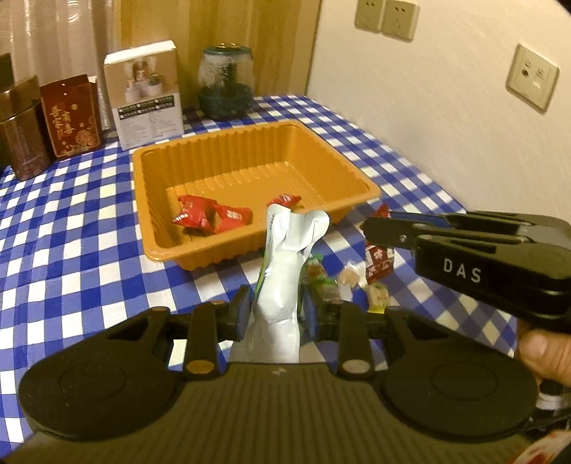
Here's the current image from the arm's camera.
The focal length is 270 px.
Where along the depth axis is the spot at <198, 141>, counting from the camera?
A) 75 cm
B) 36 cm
B)
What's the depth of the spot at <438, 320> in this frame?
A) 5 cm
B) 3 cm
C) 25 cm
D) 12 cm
C)
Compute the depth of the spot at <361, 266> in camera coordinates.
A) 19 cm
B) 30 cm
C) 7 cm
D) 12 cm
B)
